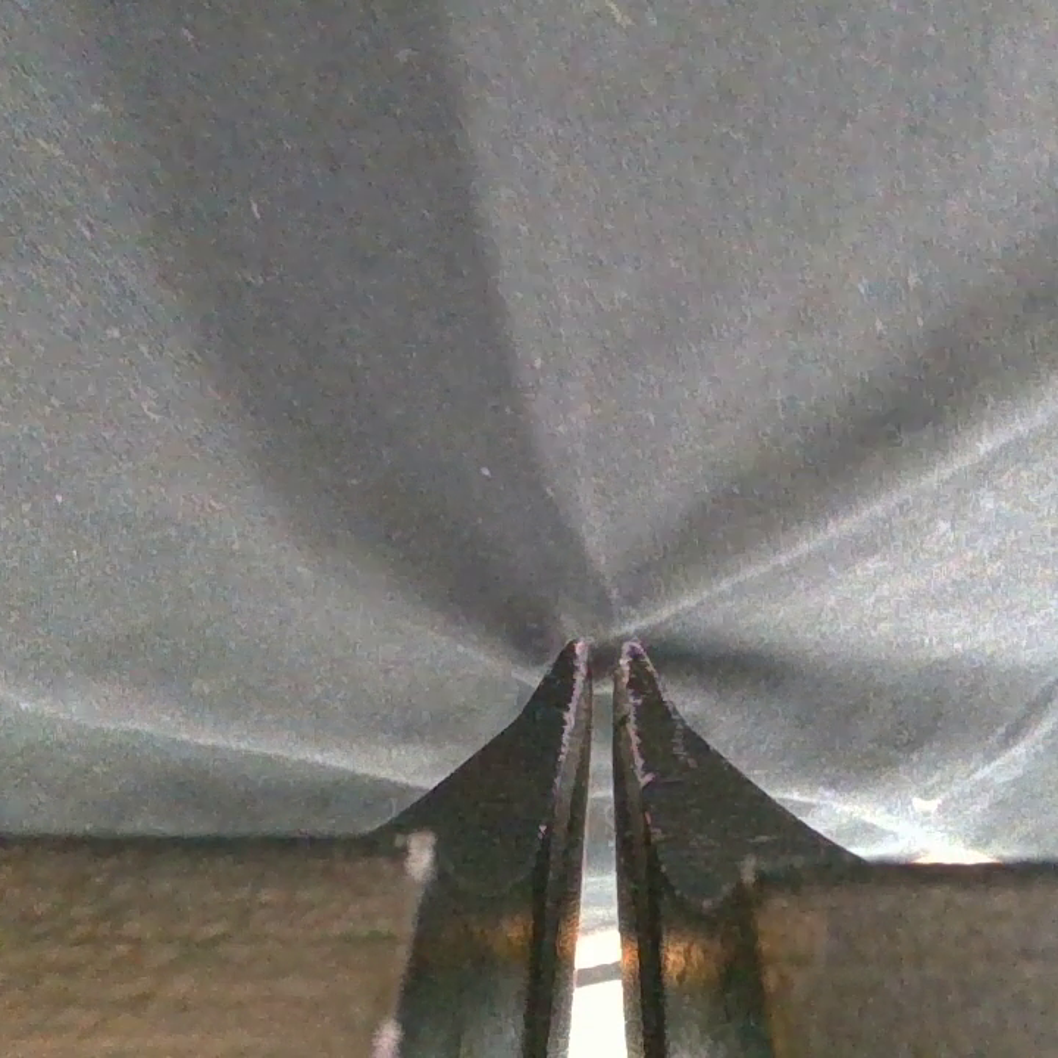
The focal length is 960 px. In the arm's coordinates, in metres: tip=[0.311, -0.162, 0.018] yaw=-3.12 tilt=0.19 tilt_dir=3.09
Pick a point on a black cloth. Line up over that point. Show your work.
Black cloth: pixel (282, 354)
Spot straight below the gripper: (600, 650)
Gap right in the image ≈ -0.033 m
Gap up in the image ≈ 0.061 m
Image right, in the arm's axes = (cos(yaw), sin(yaw)) = (cos(-3.12), sin(-3.12)) = (-1.000, -0.022)
Image up, in the arm's axes = (-sin(yaw), cos(yaw)) = (0.022, -1.000)
Move = gap right × image right + gap up × image up = -0.033 × (-1.000, -0.022) + 0.061 × (0.022, -1.000) = (0.034, -0.060) m
Target = tip + move = (0.311, -0.162) + (0.034, -0.060) = (0.345, -0.222) m
Distance to move = √(0.034² + (-0.060)²) = 0.069 m
Lined up before the move (within 0.02 m)? 0.069 ≥ 0.02, so no
